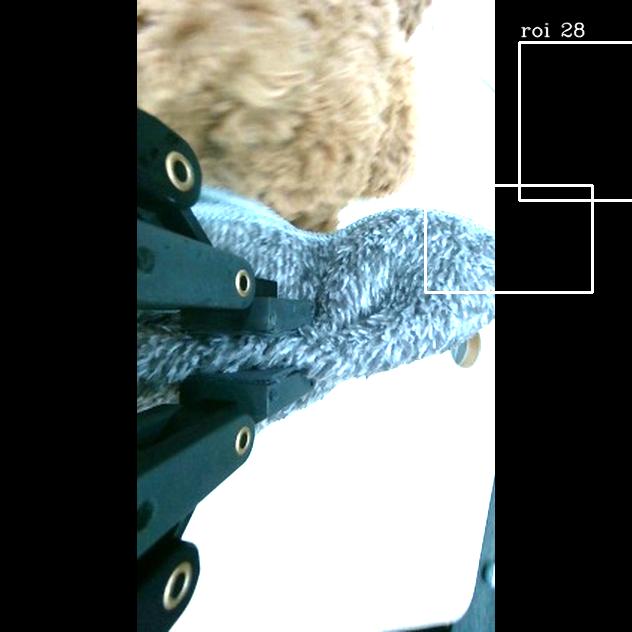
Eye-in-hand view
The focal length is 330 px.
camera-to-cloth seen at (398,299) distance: 10.9 centimetres
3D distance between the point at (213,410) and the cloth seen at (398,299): 6.8 centimetres
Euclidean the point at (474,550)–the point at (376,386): 21.1 centimetres
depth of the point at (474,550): 31.6 centimetres
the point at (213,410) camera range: 7.4 centimetres
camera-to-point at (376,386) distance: 26.3 centimetres
